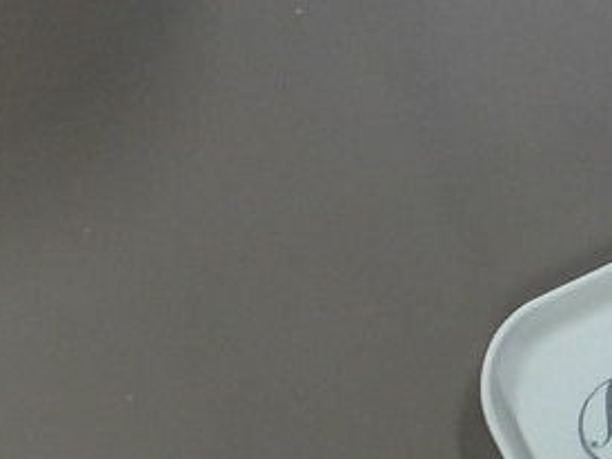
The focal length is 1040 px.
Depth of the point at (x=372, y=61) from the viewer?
From the viewpoint of this photo, the point at (x=372, y=61) is 39.8 centimeters away.
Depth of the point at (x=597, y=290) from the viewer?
From the viewpoint of this photo, the point at (x=597, y=290) is 36.7 centimeters away.
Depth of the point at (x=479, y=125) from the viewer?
From the viewpoint of this photo, the point at (x=479, y=125) is 39.1 centimeters away.
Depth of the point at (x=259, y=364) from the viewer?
From the viewpoint of this photo, the point at (x=259, y=364) is 36.1 centimeters away.
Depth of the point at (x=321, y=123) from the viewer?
From the viewpoint of this photo, the point at (x=321, y=123) is 38.9 centimeters away.
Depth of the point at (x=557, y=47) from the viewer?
From the viewpoint of this photo, the point at (x=557, y=47) is 40.2 centimeters away.
